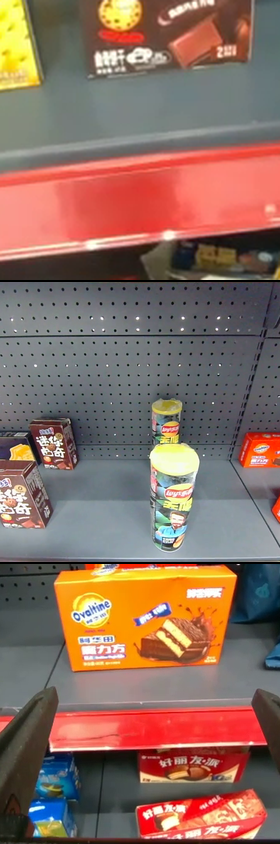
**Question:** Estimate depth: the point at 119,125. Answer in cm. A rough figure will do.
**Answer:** Roughly 27 cm.

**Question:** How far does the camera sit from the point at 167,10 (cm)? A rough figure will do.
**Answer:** Roughly 28 cm.

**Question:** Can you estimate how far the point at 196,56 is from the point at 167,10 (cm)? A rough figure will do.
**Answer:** Roughly 3 cm.

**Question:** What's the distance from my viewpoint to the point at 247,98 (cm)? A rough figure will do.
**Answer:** Roughly 28 cm.

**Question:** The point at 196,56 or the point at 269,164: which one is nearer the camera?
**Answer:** The point at 269,164.

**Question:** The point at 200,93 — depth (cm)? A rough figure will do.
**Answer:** Roughly 28 cm.

